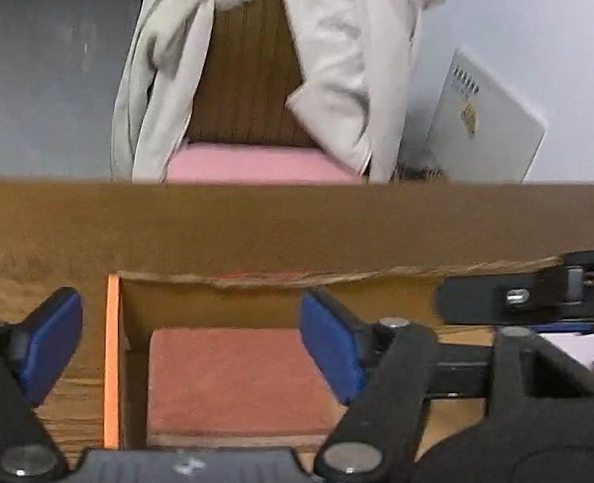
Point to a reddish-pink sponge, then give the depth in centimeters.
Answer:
(233, 380), 30.1 centimeters

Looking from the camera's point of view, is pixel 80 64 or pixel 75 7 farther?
pixel 75 7

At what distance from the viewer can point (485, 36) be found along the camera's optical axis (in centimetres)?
132.4

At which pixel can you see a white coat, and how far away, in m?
(350, 13), 0.916 m

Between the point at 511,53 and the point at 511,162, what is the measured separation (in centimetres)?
26.4

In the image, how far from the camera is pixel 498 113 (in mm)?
1296

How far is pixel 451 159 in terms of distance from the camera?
150.6 cm

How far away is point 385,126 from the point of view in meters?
1.011

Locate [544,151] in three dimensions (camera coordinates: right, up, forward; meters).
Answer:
(0.571, 0.182, 1.164)

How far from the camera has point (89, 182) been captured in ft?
1.480

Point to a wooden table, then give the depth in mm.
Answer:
(270, 217), 469 mm

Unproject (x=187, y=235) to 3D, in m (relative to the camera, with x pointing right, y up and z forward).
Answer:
(-0.085, 0.004, 0.430)

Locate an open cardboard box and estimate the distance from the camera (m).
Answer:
(270,298), 0.329 m

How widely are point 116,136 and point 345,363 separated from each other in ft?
3.519

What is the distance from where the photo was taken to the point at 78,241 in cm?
39.7

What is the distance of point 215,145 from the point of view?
3.303 ft

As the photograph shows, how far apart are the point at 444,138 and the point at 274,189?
1.143m

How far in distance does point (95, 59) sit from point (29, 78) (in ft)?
1.129

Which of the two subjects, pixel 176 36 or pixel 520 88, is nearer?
pixel 176 36

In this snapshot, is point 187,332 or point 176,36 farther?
point 176,36

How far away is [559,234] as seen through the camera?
0.544 metres
